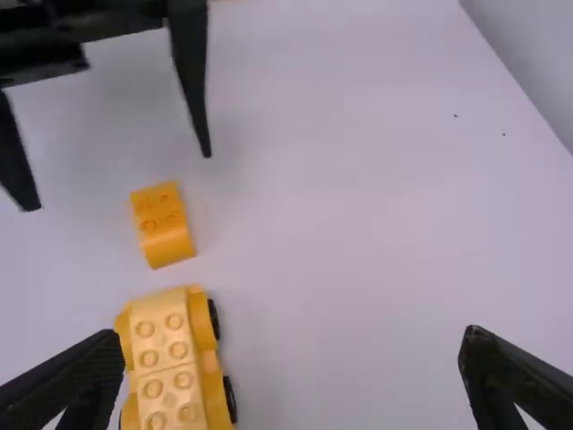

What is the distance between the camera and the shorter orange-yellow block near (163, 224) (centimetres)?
23.8 cm

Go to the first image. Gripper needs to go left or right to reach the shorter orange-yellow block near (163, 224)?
left

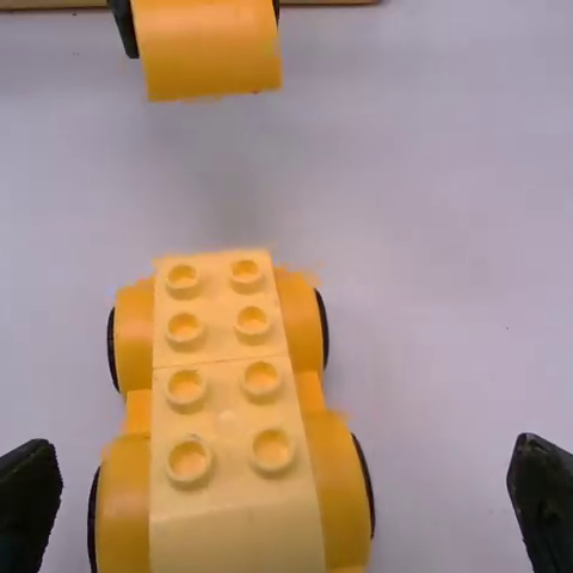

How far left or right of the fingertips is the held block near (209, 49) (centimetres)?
left: 1.8 cm

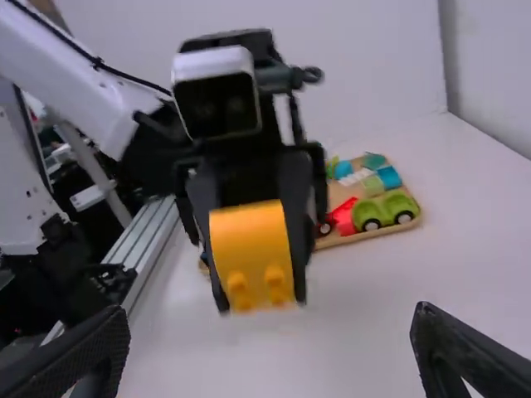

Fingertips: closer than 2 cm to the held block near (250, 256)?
no

